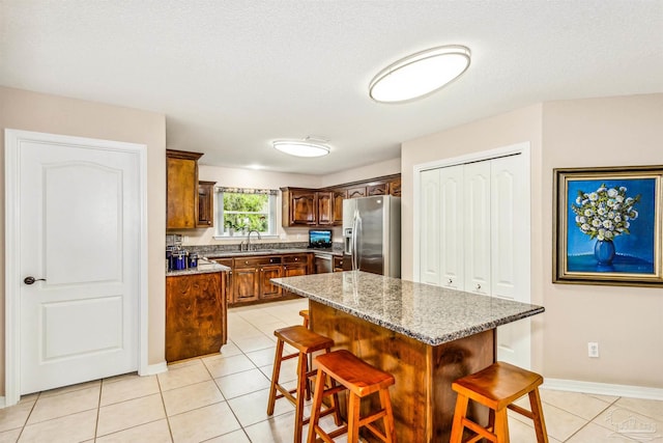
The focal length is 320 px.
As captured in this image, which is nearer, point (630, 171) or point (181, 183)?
point (630, 171)

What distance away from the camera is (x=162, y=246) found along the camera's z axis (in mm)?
3070

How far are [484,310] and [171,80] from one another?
8.71ft

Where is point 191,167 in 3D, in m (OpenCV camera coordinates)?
(-1.63, -0.63, 3.71)

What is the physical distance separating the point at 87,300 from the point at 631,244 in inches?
182

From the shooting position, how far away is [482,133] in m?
3.24

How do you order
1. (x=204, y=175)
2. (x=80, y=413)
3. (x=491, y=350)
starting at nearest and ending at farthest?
(x=491, y=350) < (x=80, y=413) < (x=204, y=175)

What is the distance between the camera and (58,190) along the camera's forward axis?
8.80 ft

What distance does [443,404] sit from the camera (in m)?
1.70

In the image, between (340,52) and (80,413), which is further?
(80,413)

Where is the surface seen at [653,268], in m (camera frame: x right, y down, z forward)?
(2.57, 0.37, 2.55)

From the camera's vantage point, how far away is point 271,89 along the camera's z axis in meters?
2.56

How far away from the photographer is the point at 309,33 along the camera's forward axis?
181 cm

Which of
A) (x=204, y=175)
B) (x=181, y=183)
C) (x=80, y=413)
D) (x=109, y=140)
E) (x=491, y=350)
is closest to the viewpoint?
(x=491, y=350)

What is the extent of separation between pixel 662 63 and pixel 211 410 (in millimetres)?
4014

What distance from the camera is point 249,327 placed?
4.44 m

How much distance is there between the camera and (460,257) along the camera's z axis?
136 inches

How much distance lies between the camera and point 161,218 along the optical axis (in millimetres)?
3074

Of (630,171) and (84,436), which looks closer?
(84,436)

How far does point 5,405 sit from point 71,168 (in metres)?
1.90

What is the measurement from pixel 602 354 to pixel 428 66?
109 inches

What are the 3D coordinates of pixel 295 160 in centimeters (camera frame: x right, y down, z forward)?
(-59, -100, 525)

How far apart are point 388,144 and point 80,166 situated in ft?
11.0
